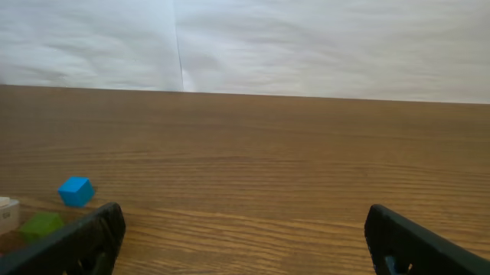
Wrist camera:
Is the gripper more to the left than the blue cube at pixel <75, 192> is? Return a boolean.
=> false
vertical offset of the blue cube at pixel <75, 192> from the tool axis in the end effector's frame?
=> down 134 mm
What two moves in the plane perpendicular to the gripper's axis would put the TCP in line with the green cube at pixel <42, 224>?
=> left 218 mm, then down 132 mm
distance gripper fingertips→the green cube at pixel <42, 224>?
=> about 279 mm
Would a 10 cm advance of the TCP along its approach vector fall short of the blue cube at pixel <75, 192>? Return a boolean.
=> true
